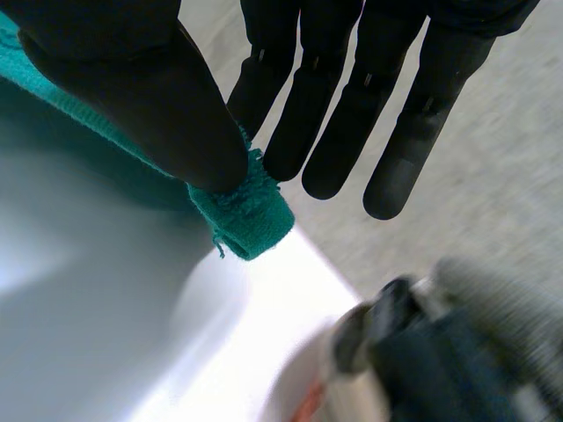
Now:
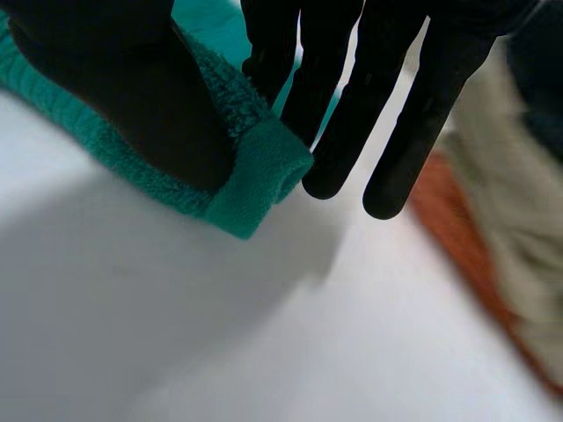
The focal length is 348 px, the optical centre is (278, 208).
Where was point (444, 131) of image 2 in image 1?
[331, 417]
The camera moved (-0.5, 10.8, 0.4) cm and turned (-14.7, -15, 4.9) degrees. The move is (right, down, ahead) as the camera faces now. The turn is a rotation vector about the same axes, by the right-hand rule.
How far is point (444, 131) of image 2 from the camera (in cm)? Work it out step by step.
Match in image 1: (331, 417)
Lens distortion: small
Corrected for the turn = (331, 417) rotated by (14.7, 15, -4.9) degrees = (433, 312)
Shift in y = 312 - 131 = 181 px
Pixels from centre = 312 - 208 = 104 px
Depth = (focal length × move down - pixels from centre × move ahead) / shift = (348 × 10.8 - 104 × 0.4) / 181 = (3758.4 - 41.6) / 181 = 3716.8 / 181 = 20.5 cm
